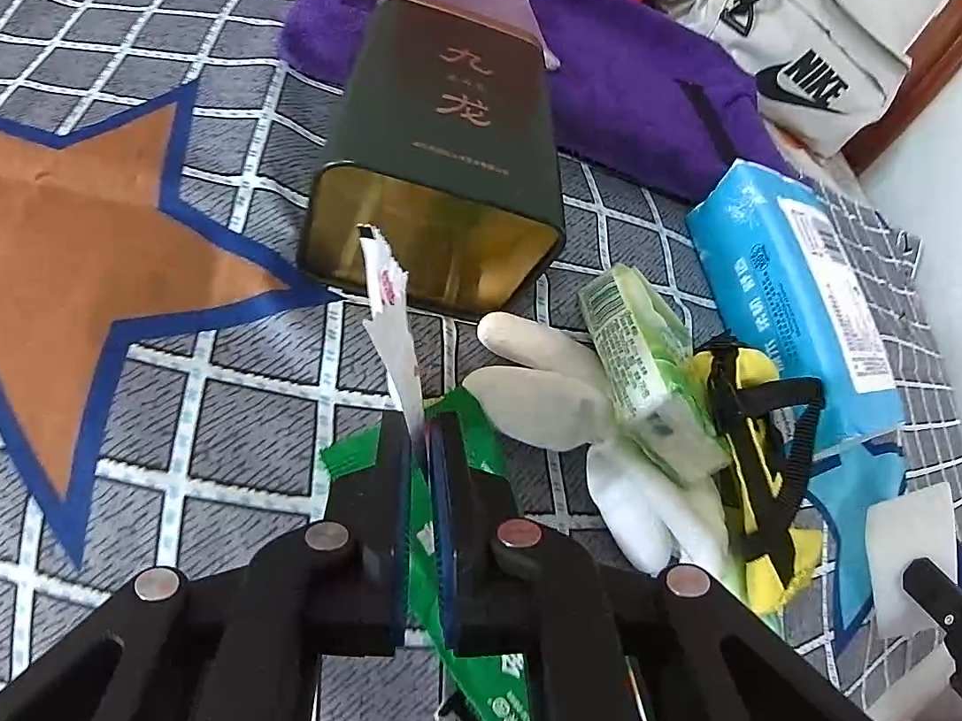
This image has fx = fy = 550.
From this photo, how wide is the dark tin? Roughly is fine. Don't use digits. eight centimetres
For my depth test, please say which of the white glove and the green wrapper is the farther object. the white glove
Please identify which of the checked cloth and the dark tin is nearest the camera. the dark tin
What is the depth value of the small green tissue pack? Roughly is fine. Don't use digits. fifteen centimetres
